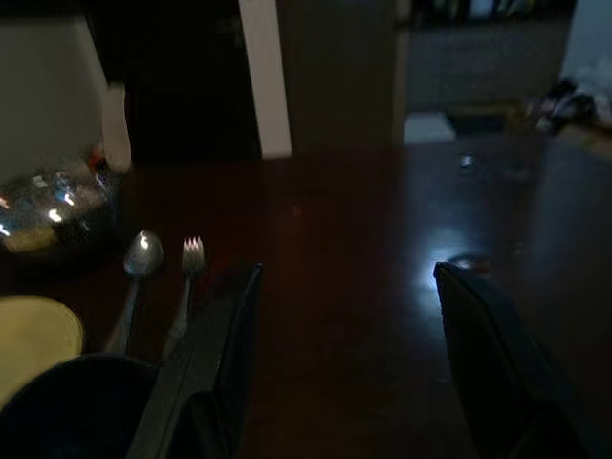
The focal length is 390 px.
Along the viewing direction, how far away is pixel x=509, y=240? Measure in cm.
40.7 cm
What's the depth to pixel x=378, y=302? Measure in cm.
34.0 cm
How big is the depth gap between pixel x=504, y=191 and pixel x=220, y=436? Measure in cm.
44.4 cm
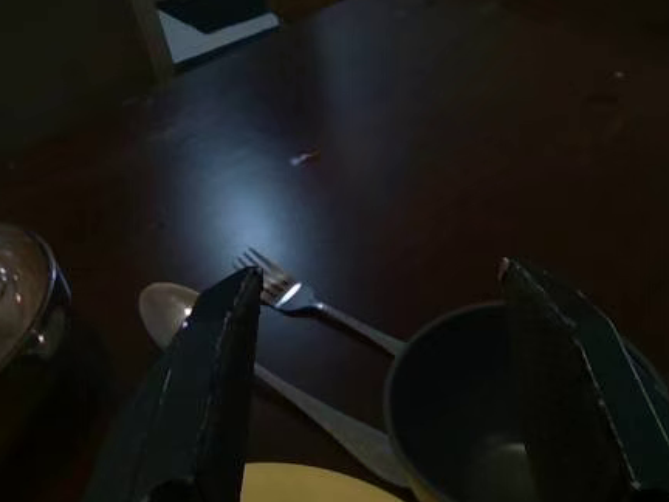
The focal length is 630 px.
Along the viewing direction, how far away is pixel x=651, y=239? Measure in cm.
35.9 cm
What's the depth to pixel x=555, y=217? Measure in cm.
38.6 cm
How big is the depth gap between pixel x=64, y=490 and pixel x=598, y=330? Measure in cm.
20.6 cm
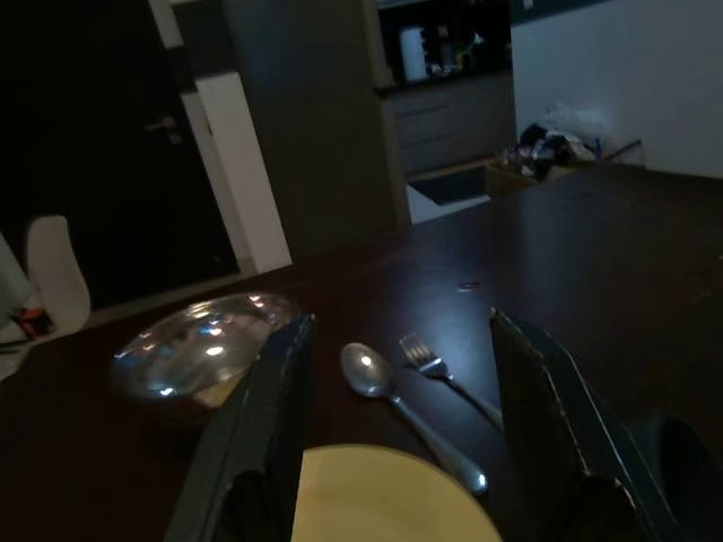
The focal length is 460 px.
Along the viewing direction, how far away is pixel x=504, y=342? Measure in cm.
10.3 cm
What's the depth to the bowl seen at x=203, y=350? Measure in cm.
45.4 cm
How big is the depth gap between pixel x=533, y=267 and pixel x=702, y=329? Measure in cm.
17.0 cm
